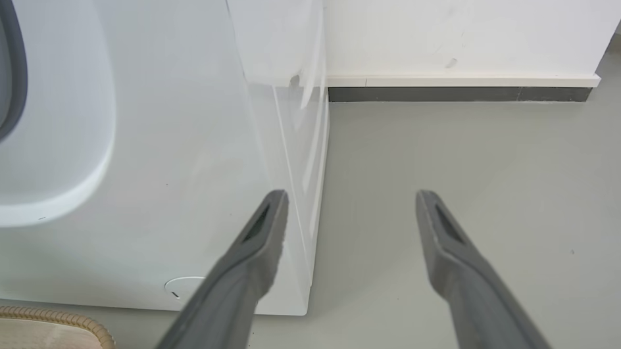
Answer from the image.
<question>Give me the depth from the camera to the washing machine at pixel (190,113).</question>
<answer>22.2cm.</answer>
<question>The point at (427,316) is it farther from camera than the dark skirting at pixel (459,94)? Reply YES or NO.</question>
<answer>NO.</answer>
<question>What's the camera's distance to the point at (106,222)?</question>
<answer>32.4cm.</answer>
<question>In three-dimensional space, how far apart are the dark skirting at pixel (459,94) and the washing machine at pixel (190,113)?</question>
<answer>79.2cm.</answer>
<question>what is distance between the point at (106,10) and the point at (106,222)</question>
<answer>21.3cm.</answer>
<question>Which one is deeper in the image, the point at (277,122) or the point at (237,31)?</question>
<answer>The point at (277,122).</answer>
